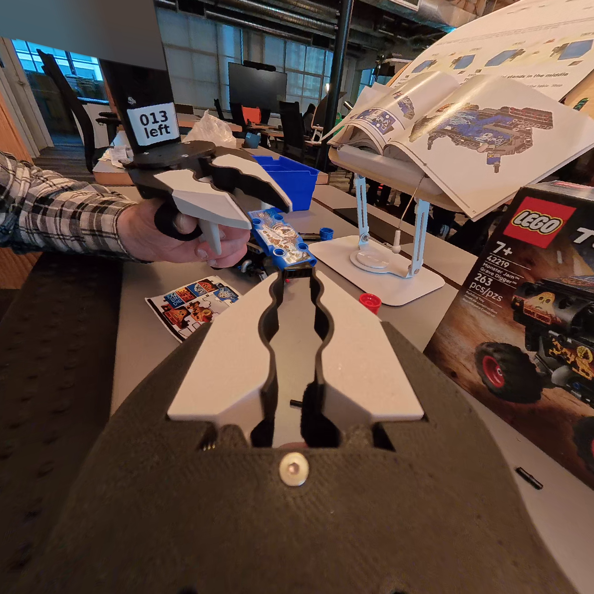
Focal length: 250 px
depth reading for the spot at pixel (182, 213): 19.5 cm
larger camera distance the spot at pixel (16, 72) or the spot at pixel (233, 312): the spot at pixel (16, 72)
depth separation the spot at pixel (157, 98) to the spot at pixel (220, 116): 450.6 cm
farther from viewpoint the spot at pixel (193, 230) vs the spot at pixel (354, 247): the spot at pixel (354, 247)
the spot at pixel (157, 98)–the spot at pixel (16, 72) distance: 631.3 cm
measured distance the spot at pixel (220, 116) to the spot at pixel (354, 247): 557.3 cm
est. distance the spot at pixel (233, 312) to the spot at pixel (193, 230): 14.1 cm
